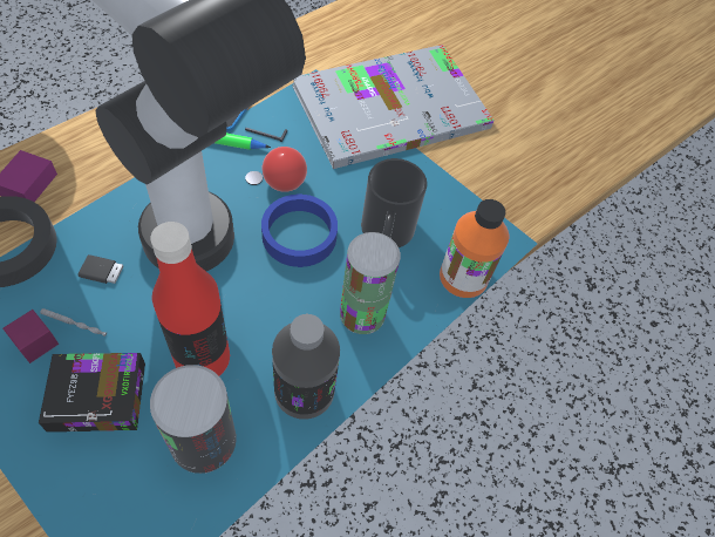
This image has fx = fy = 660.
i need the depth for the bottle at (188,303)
58.3 centimetres.
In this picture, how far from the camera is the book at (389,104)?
Looks like 93.6 centimetres.
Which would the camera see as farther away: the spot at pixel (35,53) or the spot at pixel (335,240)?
The farther one is the spot at pixel (35,53).
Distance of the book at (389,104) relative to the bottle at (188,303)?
It's about 48.0 centimetres.
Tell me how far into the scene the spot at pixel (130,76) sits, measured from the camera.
186.6 centimetres or so.
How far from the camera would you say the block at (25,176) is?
That's 80.7 centimetres.
